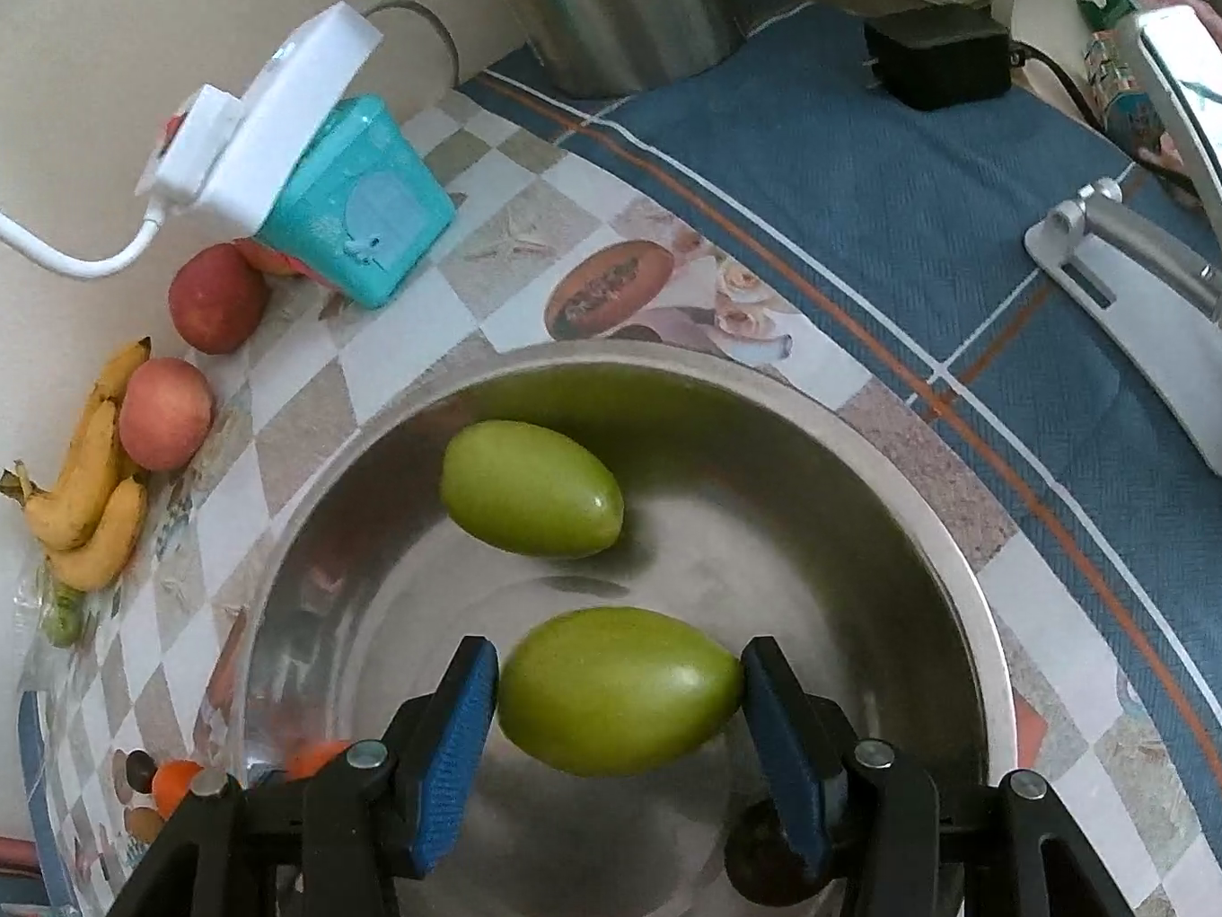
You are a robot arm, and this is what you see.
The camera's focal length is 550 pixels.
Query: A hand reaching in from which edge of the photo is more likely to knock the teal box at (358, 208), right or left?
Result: Left
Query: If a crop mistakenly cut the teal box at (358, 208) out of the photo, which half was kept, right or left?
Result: Right
